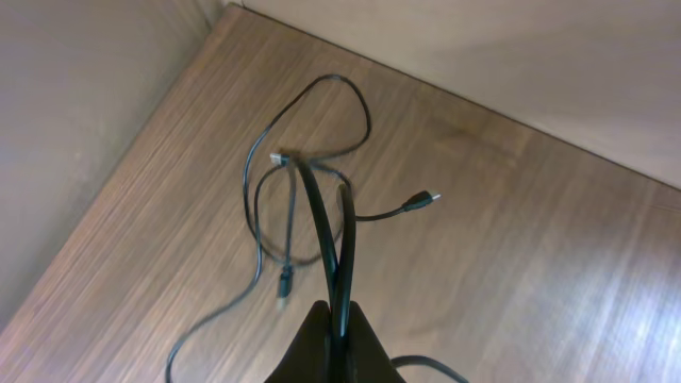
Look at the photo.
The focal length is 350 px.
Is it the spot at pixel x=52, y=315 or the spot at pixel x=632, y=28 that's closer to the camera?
The spot at pixel x=632, y=28

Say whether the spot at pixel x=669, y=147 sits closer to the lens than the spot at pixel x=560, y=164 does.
Yes

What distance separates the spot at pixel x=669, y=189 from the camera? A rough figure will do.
0.33 metres

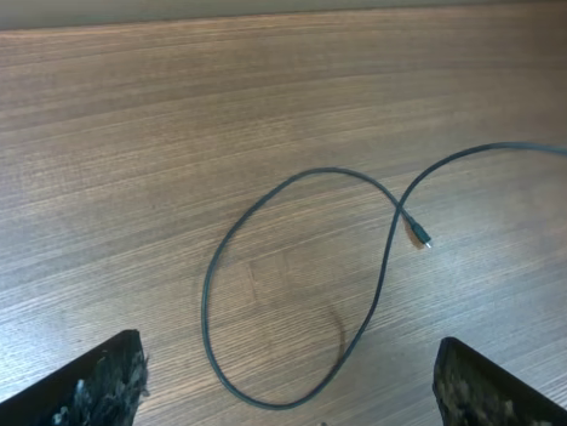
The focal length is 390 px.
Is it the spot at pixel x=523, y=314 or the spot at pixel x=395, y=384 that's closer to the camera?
The spot at pixel x=395, y=384

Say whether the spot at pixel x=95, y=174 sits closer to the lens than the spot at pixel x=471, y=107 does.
Yes

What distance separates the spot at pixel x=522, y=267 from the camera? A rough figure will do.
0.46 metres

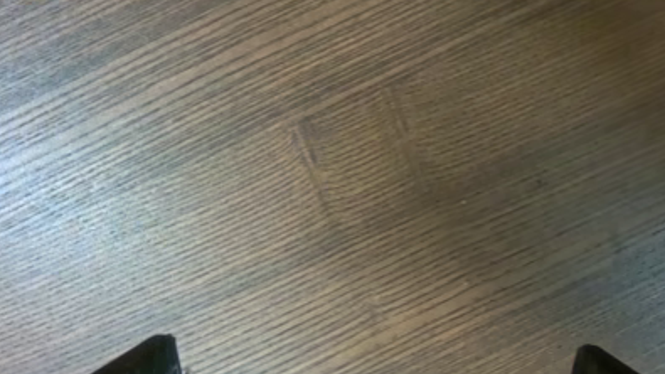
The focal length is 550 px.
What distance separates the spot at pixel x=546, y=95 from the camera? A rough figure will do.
0.20 metres

